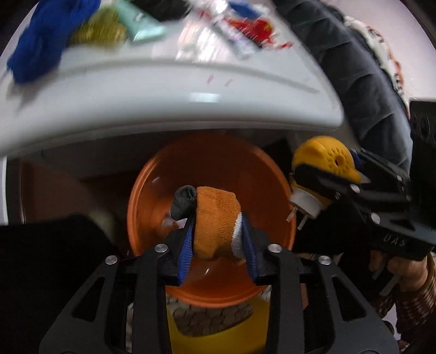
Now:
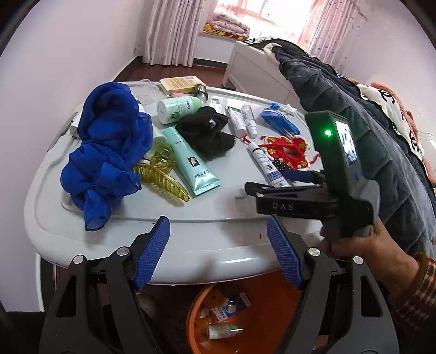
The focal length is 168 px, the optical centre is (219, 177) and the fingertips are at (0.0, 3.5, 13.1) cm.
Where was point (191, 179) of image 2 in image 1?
[132, 31]
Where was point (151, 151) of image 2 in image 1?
[96, 14]
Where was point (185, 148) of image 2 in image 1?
[131, 10]
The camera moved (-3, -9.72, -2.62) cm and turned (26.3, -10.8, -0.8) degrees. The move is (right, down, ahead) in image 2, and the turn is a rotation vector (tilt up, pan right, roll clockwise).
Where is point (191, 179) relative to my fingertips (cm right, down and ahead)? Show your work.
Match in image 1: (132, 31)
Lens distortion: too large to triangulate
Depth ≈ 21.2 cm
Right of the camera = (x - centre x) · depth / focal length = (191 - 219) · 21.2 / 168 = -3.5 cm
Down from the camera = (y - centre y) · depth / focal length = (179 - 177) · 21.2 / 168 = 0.3 cm
Offset = (right, down, depth) - fingertips = (-3.5, 0.3, 21.2) - (0.0, 3.5, 13.1) = (-3.5, -3.2, 8.1) cm
Would the fingertips close on that exact spot? no
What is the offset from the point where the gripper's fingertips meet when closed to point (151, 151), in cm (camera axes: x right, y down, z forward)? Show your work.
Match in image 1: (96, 14)
Lens distortion: too large to triangulate
Depth ≈ 20.4 cm
Right of the camera ≈ -8.8 cm
Down from the camera ≈ -3.4 cm
Offset = (right, down, depth) - fingertips = (-8.8, -3.4, 20.4) - (0.0, 3.5, 13.1) = (-8.8, -6.9, 7.3) cm
Would the fingertips close on that exact spot? no
